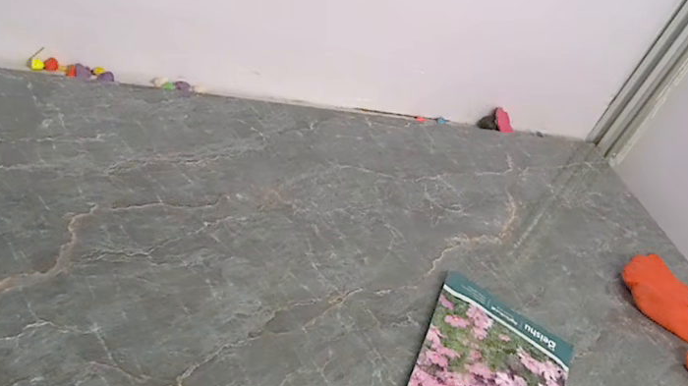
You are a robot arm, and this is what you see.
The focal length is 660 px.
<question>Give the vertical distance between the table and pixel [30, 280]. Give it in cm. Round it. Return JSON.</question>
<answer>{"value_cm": 0}</answer>
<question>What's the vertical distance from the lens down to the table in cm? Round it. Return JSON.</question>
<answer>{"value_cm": 31}</answer>
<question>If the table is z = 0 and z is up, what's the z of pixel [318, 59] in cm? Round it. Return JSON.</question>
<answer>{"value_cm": 2}</answer>
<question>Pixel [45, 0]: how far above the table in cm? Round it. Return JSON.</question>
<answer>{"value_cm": 3}</answer>
